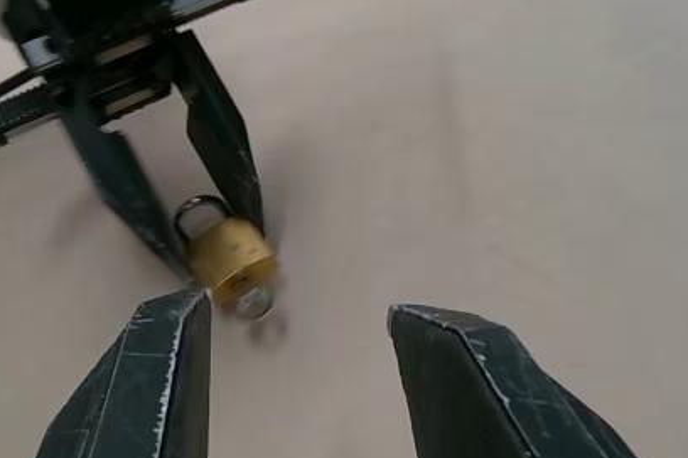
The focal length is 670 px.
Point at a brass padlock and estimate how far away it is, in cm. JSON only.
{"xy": [231, 256], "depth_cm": 19.3}
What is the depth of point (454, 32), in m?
0.273
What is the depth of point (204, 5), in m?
0.216
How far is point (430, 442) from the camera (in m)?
0.086
